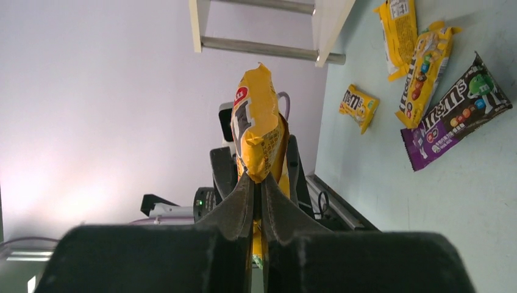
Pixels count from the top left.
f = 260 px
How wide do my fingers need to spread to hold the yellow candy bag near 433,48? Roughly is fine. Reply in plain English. Around 4 centimetres, I'd say.
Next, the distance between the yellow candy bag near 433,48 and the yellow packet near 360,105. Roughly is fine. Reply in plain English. approx 20 centimetres
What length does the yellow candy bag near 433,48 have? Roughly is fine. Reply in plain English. I'd say 12 centimetres.
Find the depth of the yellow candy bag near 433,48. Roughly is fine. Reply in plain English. Roughly 29 centimetres from the viewpoint.
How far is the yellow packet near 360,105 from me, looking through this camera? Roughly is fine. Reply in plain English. Around 49 centimetres.
